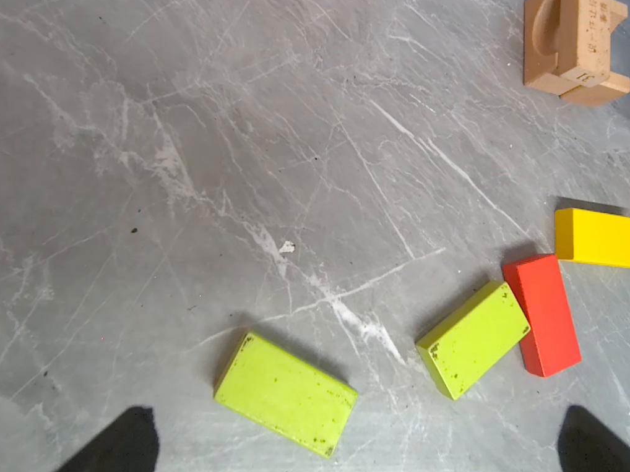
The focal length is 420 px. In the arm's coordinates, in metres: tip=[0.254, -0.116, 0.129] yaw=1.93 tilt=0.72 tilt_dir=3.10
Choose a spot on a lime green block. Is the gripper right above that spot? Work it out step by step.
Lime green block: at (267, 387)
Where the gripper would land: (280, 355)
Error right in the image ≈ -0.005 m
Error up in the image ≈ -0.013 m
Image right, in the arm's axes = (cos(yaw), sin(yaw)) = (cos(1.93), sin(1.93)) = (-0.352, 0.936)
Image up, in the arm's axes = (-sin(yaw), cos(yaw)) = (-0.936, -0.352)
Move = error right · image right + error up · image up = -0.005 · (-0.352, 0.936) + (-0.013) · (-0.936, -0.352) = (0.014, 0.000) m
New position = tip + move = (0.254, -0.116) + (0.014, 0.000) = (0.268, -0.116) m
Distance to move = √(0.014² + 0.000²) = 0.014 m
Lined up (within 0.02 m)? 0.014 < 0.02, so yes
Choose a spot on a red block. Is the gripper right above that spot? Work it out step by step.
Red block: at (552, 353)
Where the gripper would land: (280, 355)
Error right in the image ≈ 0.154 m
Error up in the image ≈ -0.009 m
Image right, in the arm's axes = (cos(yaw), sin(yaw)) = (cos(1.93), sin(1.93)) = (-0.352, 0.936)
Image up, in the arm's axes = (-sin(yaw), cos(yaw)) = (-0.936, -0.352)
Move = error right · image right + error up · image up = 0.154 · (-0.352, 0.936) + (-0.009) · (-0.936, -0.352) = (-0.046, 0.147) m
New position = tip + move = (0.254, -0.116) + (-0.046, 0.147) = (0.208, 0.031) m
Distance to move = √((-0.046)² + 0.147²) = 0.154 m
Lined up (within 0.02 m)? 0.154 ≥ 0.02, so no
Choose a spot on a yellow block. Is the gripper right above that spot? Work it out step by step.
Yellow block: at (597, 237)
Where the gripper would land: (280, 355)
Error right in the image ≈ 0.194 m
Error up in the image ≈ 0.054 m
Image right, in the arm's axes = (cos(yaw), sin(yaw)) = (cos(1.93), sin(1.93)) = (-0.352, 0.936)
Image up, in the arm's axes = (-sin(yaw), cos(yaw)) = (-0.936, -0.352)
Move = error right · image right + error up · image up = 0.194 · (-0.352, 0.936) + 0.054 · (-0.936, -0.352) = (-0.119, 0.163) m
New position = tip + move = (0.254, -0.116) + (-0.119, 0.163) = (0.135, 0.047) m
Distance to move = √((-0.119)² + 0.163²) = 0.202 m
Lined up (within 0.02 m)? 0.202 ≥ 0.02, so no
